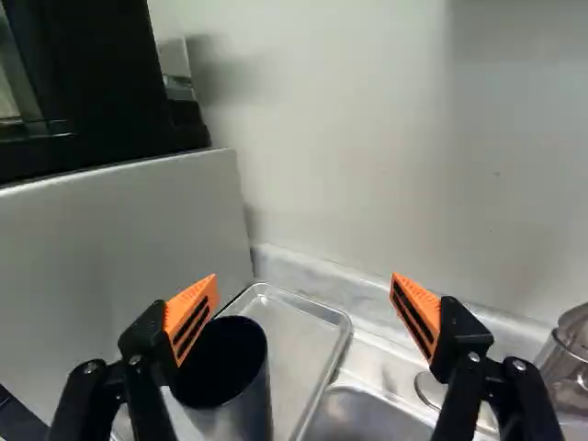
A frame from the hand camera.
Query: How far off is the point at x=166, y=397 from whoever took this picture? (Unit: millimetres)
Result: 321 mm, roughly.
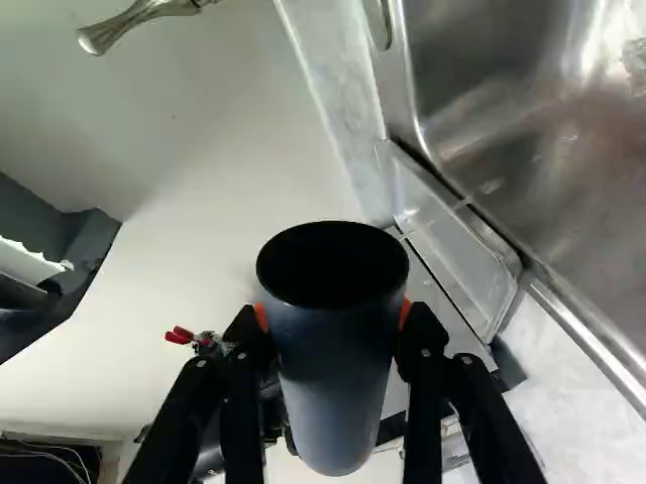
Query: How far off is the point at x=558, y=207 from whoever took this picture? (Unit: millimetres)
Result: 233 mm, roughly.
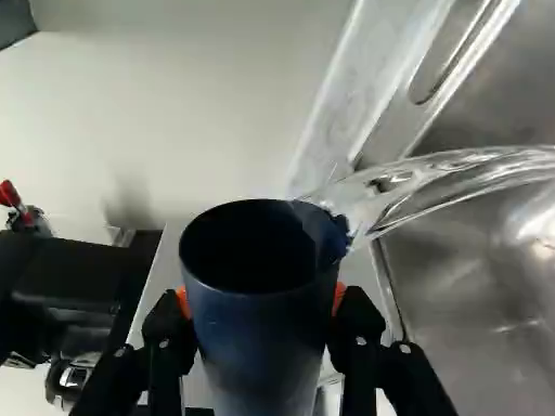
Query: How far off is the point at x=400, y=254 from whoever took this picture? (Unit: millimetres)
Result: 340 mm, roughly.
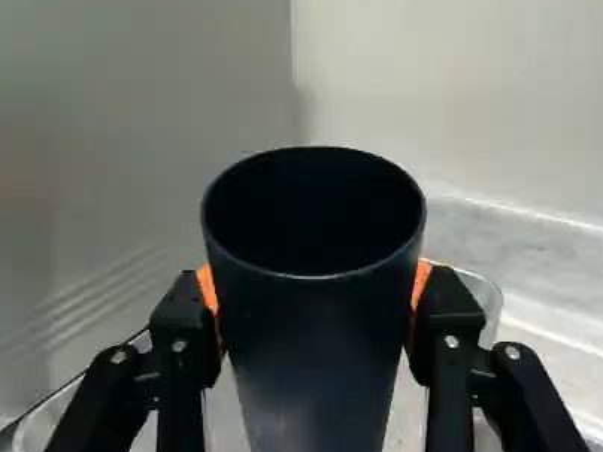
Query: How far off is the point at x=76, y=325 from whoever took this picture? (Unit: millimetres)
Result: 251 mm, roughly.
